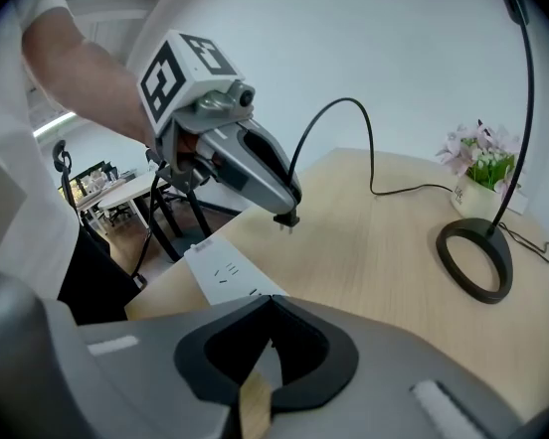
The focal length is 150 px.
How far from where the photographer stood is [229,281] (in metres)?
0.132

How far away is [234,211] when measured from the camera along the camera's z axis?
1.658 metres

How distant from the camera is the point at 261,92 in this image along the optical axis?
0.768 meters

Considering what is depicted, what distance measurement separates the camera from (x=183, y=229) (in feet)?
5.485

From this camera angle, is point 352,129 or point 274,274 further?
point 352,129

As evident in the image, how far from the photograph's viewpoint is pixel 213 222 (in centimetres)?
167.2

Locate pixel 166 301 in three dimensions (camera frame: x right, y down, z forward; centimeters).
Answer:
(-13.5, 10.3, 14.9)

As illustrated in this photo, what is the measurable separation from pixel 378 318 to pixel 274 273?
0.398 ft

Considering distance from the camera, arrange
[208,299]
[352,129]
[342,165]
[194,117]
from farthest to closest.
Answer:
[352,129] → [342,165] → [208,299] → [194,117]

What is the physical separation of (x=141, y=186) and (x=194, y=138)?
52.15 inches

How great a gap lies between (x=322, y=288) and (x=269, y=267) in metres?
0.069

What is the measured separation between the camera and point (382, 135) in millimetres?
576

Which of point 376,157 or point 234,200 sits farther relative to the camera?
point 234,200

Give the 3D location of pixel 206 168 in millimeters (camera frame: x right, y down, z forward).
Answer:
(-67, -51, 136)

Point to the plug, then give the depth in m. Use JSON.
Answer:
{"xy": [290, 219], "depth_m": 0.142}

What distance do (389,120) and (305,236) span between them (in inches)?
29.21

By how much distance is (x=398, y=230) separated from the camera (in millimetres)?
197

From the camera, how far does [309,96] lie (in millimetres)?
655
